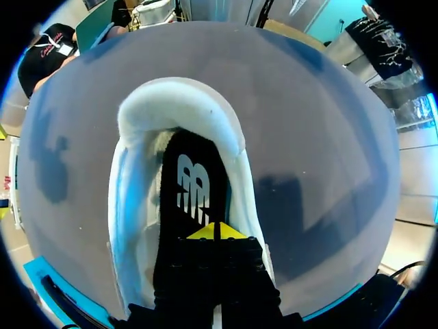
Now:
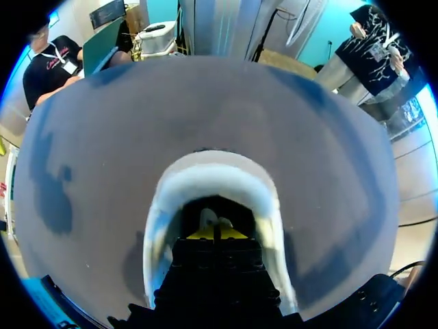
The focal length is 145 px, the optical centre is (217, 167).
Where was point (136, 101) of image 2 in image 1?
[128, 67]
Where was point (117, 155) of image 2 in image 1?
[109, 116]
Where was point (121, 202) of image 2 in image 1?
[111, 159]
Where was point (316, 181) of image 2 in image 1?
[308, 142]
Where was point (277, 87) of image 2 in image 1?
[271, 48]
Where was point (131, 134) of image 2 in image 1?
[122, 96]
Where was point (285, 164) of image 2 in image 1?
[273, 120]
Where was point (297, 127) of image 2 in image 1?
[290, 86]
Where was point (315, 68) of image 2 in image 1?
[325, 43]
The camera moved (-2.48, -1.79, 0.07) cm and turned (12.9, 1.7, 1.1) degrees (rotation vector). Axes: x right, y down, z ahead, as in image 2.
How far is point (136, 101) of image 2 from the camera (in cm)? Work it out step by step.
Same point in image 1: (128, 67)
Lens distortion: too large to triangulate
Depth by eye ≈ 18.7 cm
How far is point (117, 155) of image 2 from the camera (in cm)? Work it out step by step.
Same point in image 1: (109, 116)
Lens distortion: too large to triangulate
Depth by eye ≈ 16.2 cm
